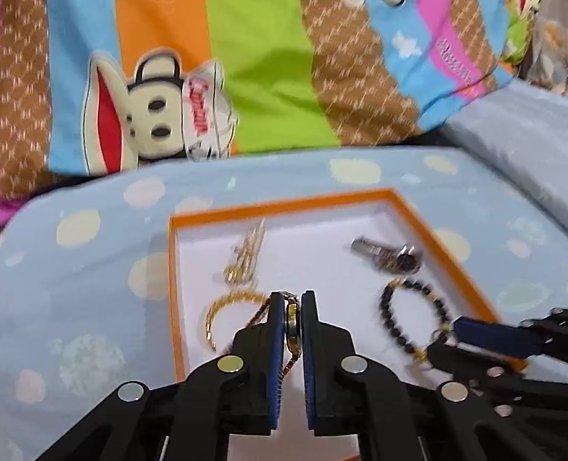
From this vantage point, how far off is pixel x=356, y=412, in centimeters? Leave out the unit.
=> 6.7
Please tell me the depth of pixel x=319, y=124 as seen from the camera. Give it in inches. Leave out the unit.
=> 18.4
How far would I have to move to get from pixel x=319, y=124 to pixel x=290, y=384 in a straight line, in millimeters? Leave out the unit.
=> 382
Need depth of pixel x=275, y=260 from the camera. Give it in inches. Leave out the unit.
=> 10.4
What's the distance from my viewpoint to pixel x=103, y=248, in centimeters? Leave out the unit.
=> 26.2
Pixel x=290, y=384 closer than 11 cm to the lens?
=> No.
